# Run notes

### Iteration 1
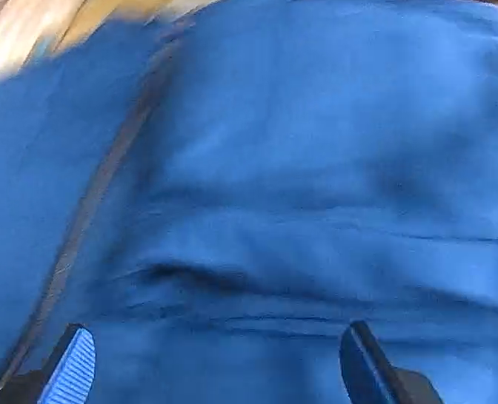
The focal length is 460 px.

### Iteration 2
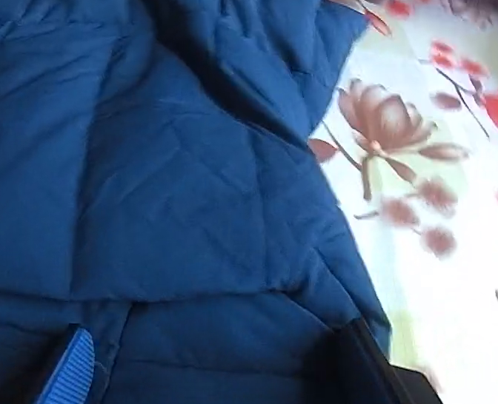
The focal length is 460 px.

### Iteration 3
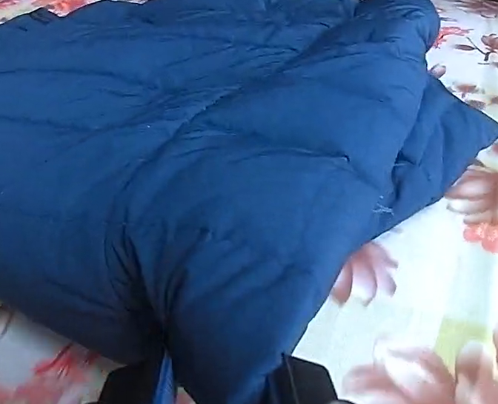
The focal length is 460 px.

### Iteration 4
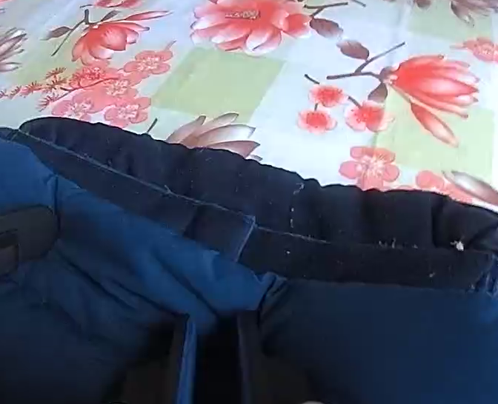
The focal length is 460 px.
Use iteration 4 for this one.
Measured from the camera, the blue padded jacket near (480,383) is 9.3 centimeters away.
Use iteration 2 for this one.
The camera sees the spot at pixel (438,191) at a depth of 18.1 centimeters.
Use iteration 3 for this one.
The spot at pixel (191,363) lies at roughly 11.1 centimeters from the camera.
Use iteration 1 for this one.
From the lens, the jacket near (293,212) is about 17.4 centimeters away.
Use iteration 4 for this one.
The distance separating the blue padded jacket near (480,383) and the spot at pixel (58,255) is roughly 12.2 centimeters.
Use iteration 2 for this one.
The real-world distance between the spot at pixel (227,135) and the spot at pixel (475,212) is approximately 11.0 centimeters.
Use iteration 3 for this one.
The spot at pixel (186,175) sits 15.1 centimeters from the camera.
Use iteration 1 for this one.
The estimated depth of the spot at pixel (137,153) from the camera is 23.3 centimeters.
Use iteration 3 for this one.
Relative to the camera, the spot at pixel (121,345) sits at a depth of 14.6 centimeters.
